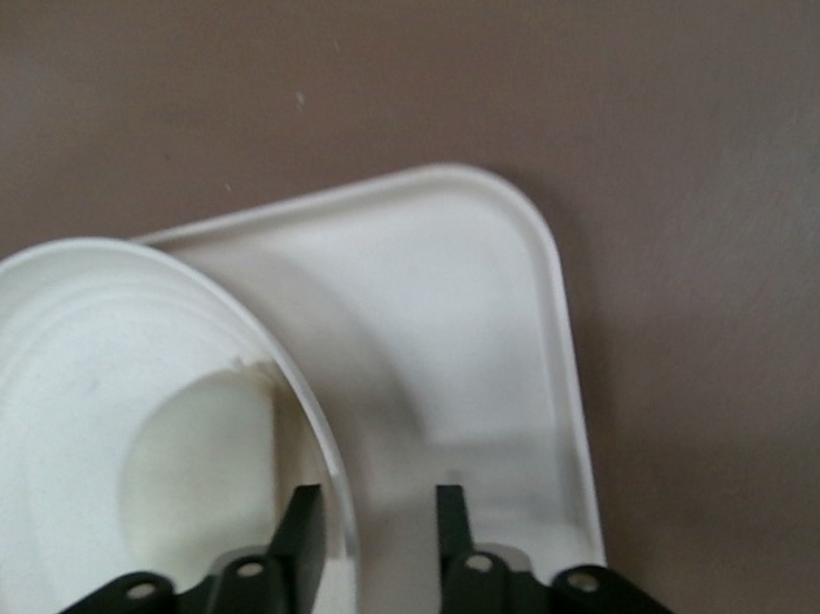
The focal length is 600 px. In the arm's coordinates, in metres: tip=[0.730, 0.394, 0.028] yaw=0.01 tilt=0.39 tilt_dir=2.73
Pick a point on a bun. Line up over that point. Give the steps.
Bun: pixel (205, 460)
Going straight down, the gripper lands at: (409, 493)
Gap right in the image ≈ -0.064 m
Gap up in the image ≈ 0.010 m
Image right, in the arm's axes = (cos(yaw), sin(yaw)) = (cos(0.01), sin(0.01)) = (1.000, 0.010)
Image up, in the arm's axes = (-sin(yaw), cos(yaw)) = (-0.010, 1.000)
Move = gap right × image right + gap up × image up = -0.064 × (1.000, 0.010) + 0.010 × (-0.010, 1.000) = (-0.064, 0.009) m
Target = tip + move = (0.730, 0.394) + (-0.064, 0.009) = (0.666, 0.403) m
Distance to move = √((-0.064)² + 0.009²) = 0.065 m
Lined up before the move (within 0.02 m)? 0.065 ≥ 0.02, so no
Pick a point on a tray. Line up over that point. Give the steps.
Tray: pixel (458, 313)
Going straight down, the gripper lands at: (409, 493)
Gap right in the image ≈ 0.018 m
Gap up in the image ≈ 0.056 m
Image right, in the arm's axes = (cos(yaw), sin(yaw)) = (cos(0.01), sin(0.01)) = (1.000, 0.010)
Image up, in the arm's axes = (-sin(yaw), cos(yaw)) = (-0.010, 1.000)
Move = gap right × image right + gap up × image up = 0.018 × (1.000, 0.010) + 0.056 × (-0.010, 1.000) = (0.017, 0.056) m
Target = tip + move = (0.730, 0.394) + (0.017, 0.056) = (0.747, 0.450) m
Distance to move = √(0.017² + 0.056²) = 0.059 m
Lined up before the move (within 0.02 m)? 0.059 ≥ 0.02, so no
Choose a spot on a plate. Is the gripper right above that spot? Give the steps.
Plate: pixel (58, 392)
Going straight down, the gripper lands at: (409, 493)
Gap right in the image ≈ -0.127 m
Gap up in the image ≈ 0.030 m
Image right, in the arm's axes = (cos(yaw), sin(yaw)) = (cos(0.01), sin(0.01)) = (1.000, 0.010)
Image up, in the arm's axes = (-sin(yaw), cos(yaw)) = (-0.010, 1.000)
Move = gap right × image right + gap up × image up = -0.127 × (1.000, 0.010) + 0.030 × (-0.010, 1.000) = (-0.127, 0.029) m
Target = tip + move = (0.730, 0.394) + (-0.127, 0.029) = (0.603, 0.423) m
Distance to move = √((-0.127)² + 0.029²) = 0.130 m
Lined up (within 0.02 m)? 0.130 ≥ 0.02, so no
